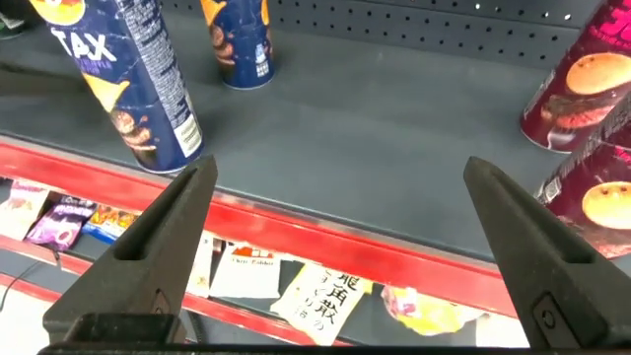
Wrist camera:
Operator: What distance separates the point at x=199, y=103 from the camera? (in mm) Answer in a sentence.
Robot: In this image, the depth of the point at x=199, y=103 is roughly 376 millimeters.
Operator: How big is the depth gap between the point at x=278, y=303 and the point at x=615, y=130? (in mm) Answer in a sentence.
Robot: Along the viewing axis, the point at x=278, y=303 lies beyond the point at x=615, y=130 by 445 millimeters.
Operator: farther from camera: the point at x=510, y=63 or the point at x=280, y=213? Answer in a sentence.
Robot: Ranking the point at x=510, y=63 and the point at x=280, y=213 by depth, the farther comes out as the point at x=510, y=63.
